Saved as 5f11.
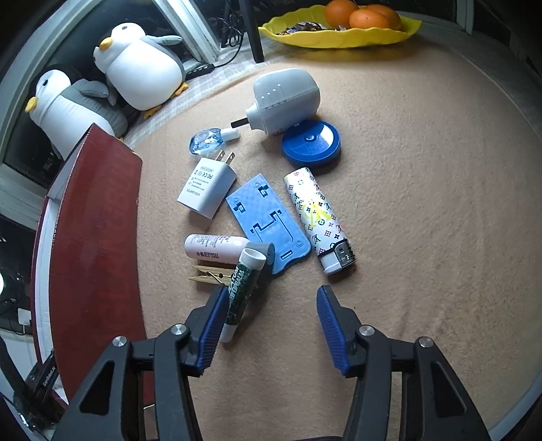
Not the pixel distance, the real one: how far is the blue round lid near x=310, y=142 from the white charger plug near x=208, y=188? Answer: 9.2 centimetres.
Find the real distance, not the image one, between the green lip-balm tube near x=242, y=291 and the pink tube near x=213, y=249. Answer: 4.0 centimetres.
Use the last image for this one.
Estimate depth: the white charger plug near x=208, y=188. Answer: 16.3 centimetres.
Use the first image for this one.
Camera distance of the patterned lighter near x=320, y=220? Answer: 14.0 centimetres.
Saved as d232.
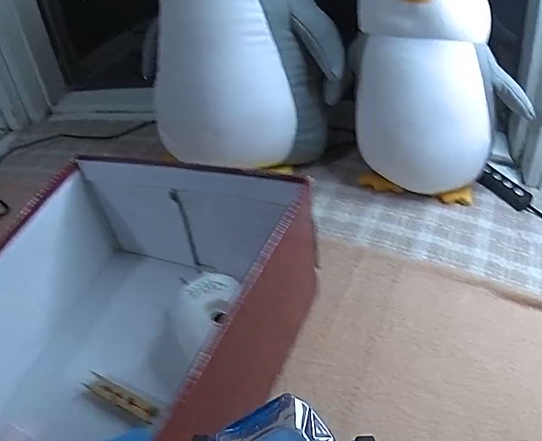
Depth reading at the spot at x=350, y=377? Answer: 27.4 centimetres.
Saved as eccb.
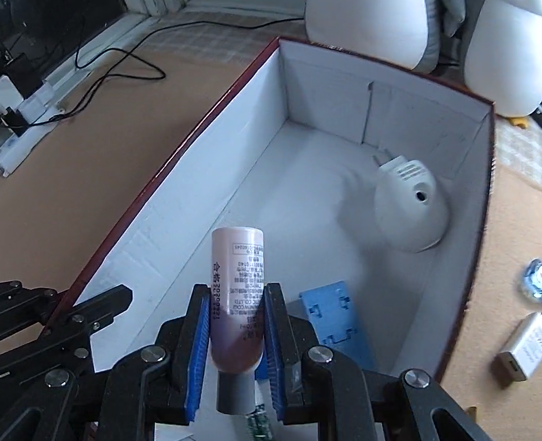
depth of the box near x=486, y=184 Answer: 15.9 centimetres.
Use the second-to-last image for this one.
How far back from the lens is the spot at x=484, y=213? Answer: 38.4 centimetres.
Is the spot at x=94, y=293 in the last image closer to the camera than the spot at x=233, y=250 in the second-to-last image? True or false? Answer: True.
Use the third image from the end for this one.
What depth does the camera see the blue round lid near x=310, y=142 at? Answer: 15.9 centimetres.
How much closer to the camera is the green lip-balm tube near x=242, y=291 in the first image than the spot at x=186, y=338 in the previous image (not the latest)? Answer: 14.0 centimetres.
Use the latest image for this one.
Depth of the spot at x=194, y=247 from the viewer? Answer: 26.5 centimetres.
